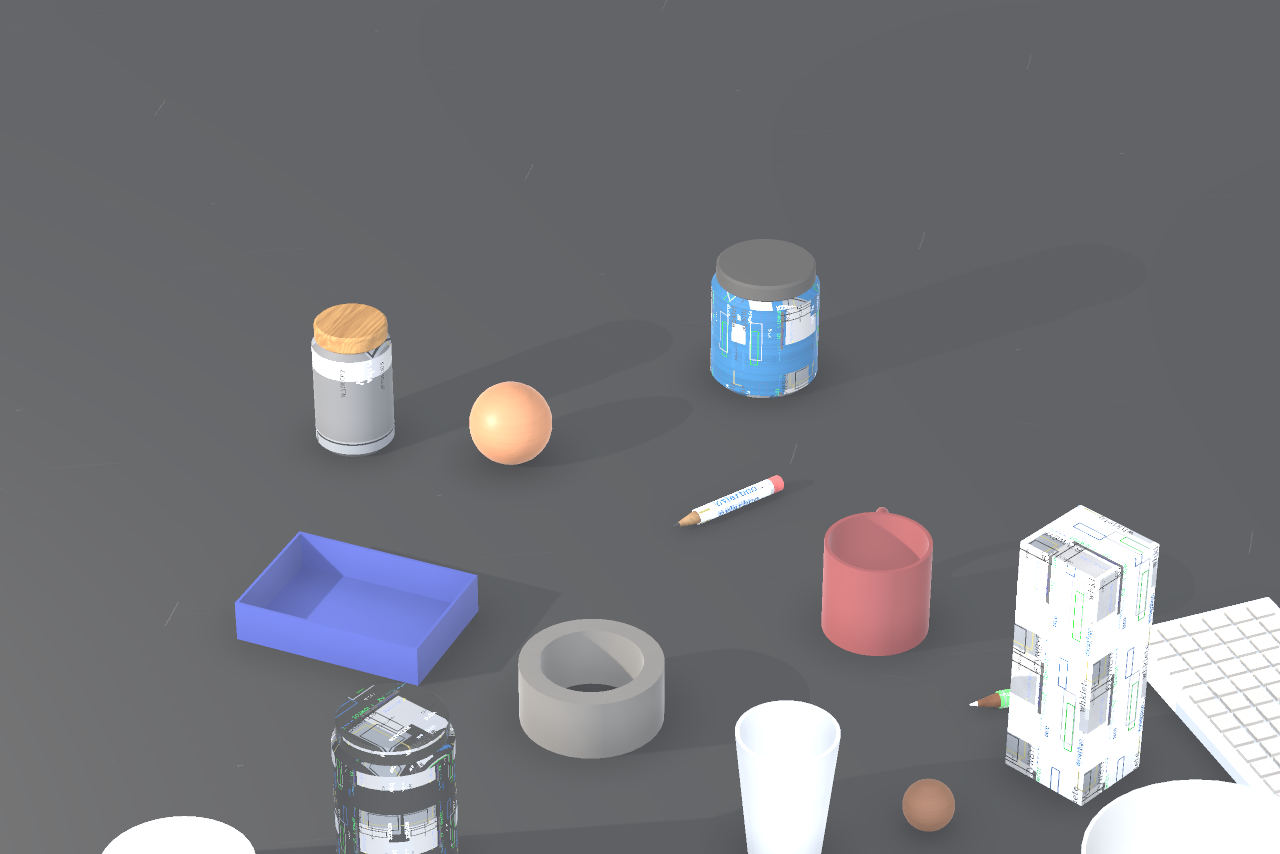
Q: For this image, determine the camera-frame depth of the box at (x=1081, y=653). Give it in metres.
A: 2.6
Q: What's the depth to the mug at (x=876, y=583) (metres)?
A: 2.7
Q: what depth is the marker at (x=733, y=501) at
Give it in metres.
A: 2.9
